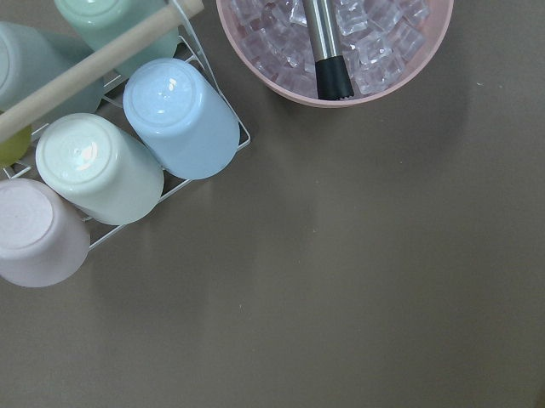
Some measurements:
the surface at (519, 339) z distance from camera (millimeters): 421
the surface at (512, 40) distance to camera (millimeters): 425
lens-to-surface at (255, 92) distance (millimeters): 418
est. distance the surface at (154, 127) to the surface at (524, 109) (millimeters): 387
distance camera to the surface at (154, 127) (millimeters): 266
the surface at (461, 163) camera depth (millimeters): 422
